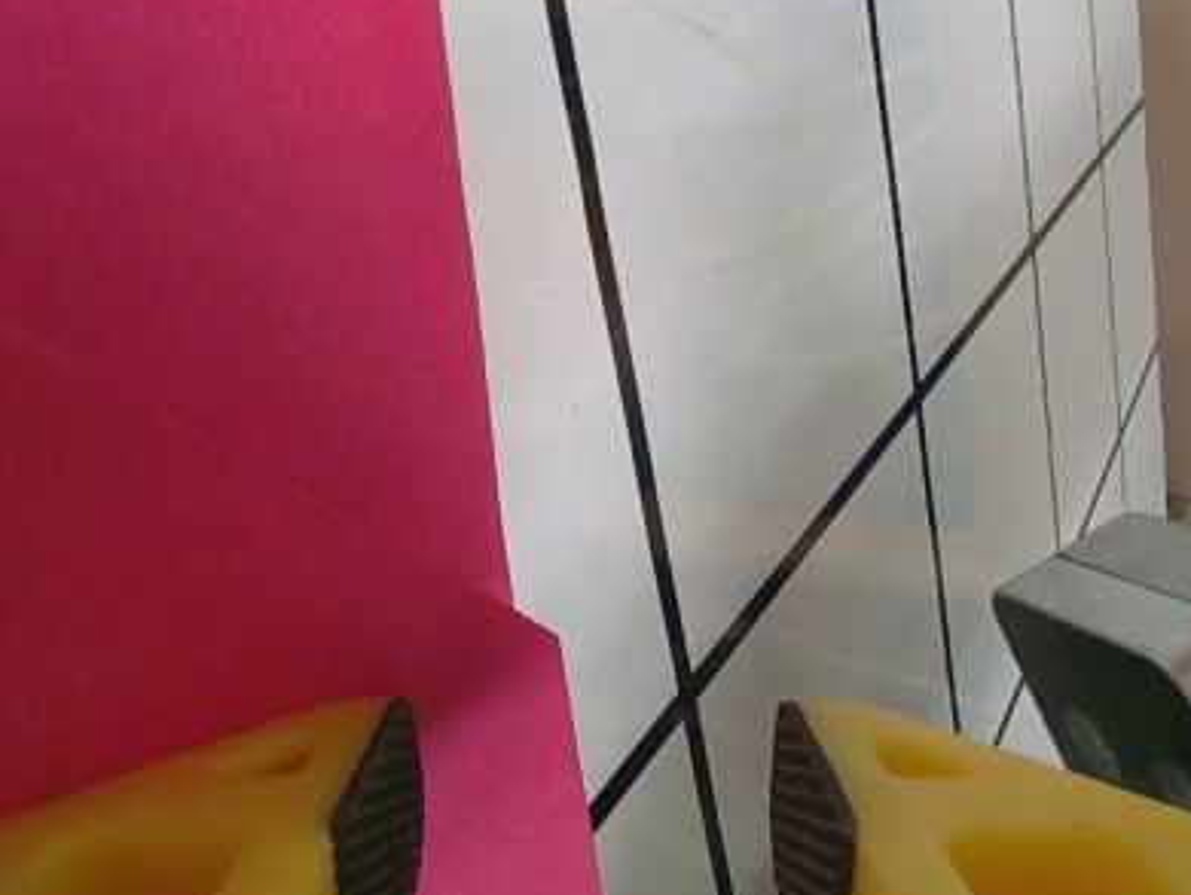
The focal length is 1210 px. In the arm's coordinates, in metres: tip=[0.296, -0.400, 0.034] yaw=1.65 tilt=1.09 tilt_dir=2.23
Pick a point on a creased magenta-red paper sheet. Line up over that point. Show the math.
Creased magenta-red paper sheet: pixel (50, 456)
Where the gripper would land: (353, 704)
Gap right in the picture ≈ -0.034 m
Gap up in the picture ≈ 0.024 m
Picture right, in the arm's axes = (cos(yaw), sin(yaw)) = (cos(1.65), sin(1.65)) = (-0.079, 0.997)
Picture up, in the arm's axes = (-sin(yaw), cos(yaw)) = (-0.997, -0.079)
Move = gap right × picture right + gap up × picture up = -0.034 × (-0.079, 0.997) + 0.024 × (-0.997, -0.079) = (-0.021, -0.036) m
New position = tip + move = (0.296, -0.400) + (-0.021, -0.036) = (0.275, -0.436) m
Length of the move = √((-0.021)² + (-0.036)²) = 0.042 m
Lined up before moving (within 0.02 m)? 0.042 ≥ 0.02, so no
